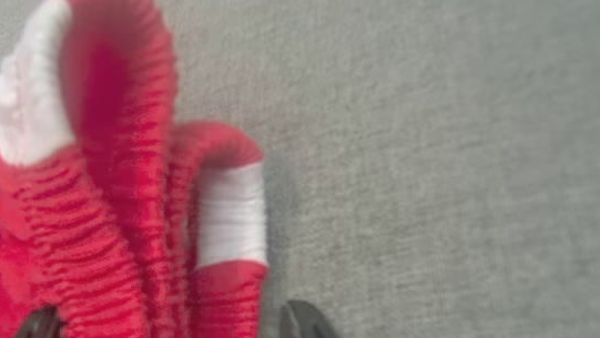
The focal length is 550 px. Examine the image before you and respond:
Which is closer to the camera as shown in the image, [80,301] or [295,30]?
[80,301]

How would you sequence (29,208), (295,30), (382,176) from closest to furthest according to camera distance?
(29,208)
(382,176)
(295,30)

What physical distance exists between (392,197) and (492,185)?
0.014 m

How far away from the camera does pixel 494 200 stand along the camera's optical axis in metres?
0.090

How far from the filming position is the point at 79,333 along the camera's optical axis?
0.268 ft

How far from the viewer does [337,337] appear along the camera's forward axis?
0.086m

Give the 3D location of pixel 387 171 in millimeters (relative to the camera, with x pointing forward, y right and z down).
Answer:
(99, 14, 1)

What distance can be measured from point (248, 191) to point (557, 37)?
55 millimetres

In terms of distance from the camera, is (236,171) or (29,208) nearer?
(29,208)

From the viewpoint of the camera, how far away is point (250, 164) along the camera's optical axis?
0.104 metres

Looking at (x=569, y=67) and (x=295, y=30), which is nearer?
(x=569, y=67)

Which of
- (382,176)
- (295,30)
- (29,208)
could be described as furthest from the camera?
(295,30)

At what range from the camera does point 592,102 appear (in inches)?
3.70

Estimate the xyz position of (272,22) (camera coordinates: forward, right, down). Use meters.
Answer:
(0.134, -0.007, -0.034)

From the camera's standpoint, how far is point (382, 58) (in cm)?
11.4

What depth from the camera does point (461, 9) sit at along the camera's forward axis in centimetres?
11.3

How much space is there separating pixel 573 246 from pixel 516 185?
0.012 metres

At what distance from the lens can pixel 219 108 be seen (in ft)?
0.406

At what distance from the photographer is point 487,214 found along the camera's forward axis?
0.293 ft

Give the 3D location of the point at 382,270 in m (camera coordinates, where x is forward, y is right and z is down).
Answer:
(0.090, 0.012, 0.016)

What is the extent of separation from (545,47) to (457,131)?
0.064 ft

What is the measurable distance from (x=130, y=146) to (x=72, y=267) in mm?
22
